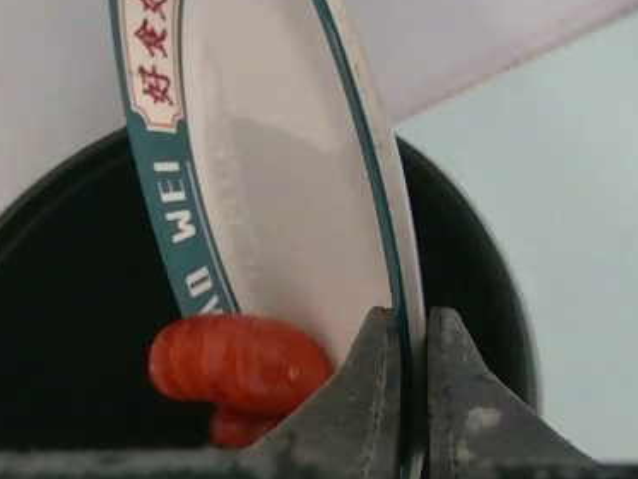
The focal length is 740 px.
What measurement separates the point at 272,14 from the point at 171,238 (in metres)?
0.108

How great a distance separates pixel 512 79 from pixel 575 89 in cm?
5.2

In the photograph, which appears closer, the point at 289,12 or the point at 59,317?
the point at 289,12

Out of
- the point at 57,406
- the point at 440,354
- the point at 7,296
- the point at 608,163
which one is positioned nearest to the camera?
the point at 440,354

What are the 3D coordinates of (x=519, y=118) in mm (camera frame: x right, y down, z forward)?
(158, -95, 563)

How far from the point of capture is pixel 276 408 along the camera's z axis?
8.30 inches

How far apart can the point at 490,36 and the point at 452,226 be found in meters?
0.353

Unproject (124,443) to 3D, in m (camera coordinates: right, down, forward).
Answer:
(-0.092, 0.099, 0.370)

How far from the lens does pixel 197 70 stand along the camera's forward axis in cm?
23.2

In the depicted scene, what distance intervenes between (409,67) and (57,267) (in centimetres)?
32.8

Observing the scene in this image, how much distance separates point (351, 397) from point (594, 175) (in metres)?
0.473

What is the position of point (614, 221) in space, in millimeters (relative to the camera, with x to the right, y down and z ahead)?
(211, -13, 501)

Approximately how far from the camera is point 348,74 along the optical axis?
12.1 cm

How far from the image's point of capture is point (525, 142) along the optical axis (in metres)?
0.552

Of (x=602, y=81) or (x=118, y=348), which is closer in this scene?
(x=118, y=348)

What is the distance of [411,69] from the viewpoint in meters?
0.560

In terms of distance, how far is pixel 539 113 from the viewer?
0.559 m

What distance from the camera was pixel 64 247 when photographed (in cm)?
32.5

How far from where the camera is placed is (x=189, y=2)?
0.222m

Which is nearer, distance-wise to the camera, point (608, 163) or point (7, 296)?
point (7, 296)

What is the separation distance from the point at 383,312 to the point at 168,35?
13.9 centimetres

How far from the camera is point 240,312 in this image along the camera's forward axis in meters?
0.253

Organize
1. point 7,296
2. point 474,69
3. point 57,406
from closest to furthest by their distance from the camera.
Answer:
1. point 7,296
2. point 57,406
3. point 474,69
